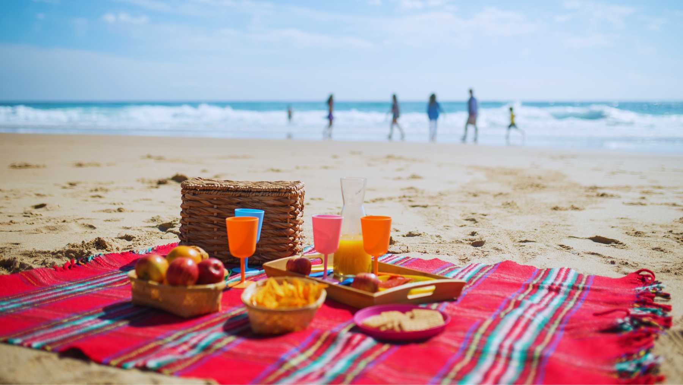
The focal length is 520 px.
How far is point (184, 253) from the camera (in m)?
2.305
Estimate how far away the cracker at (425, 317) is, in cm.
207.6
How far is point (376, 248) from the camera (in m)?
2.398
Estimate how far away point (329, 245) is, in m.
2.383
